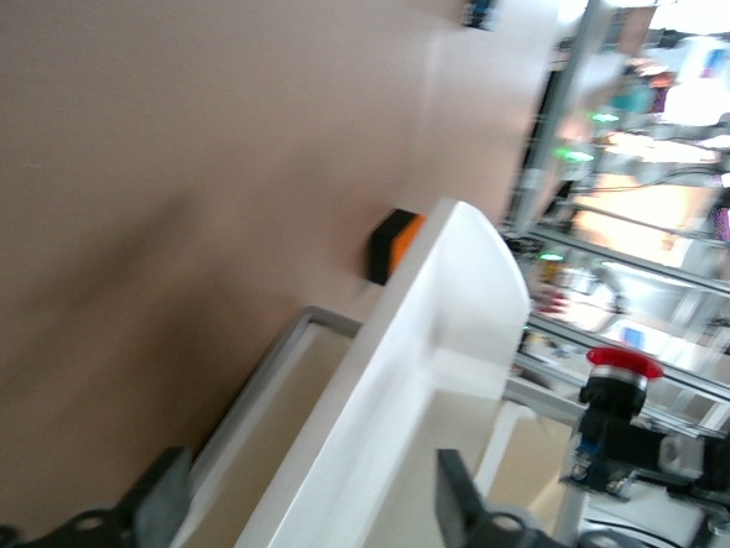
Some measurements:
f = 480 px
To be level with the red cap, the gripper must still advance 9.9 inches.
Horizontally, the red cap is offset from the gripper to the right.
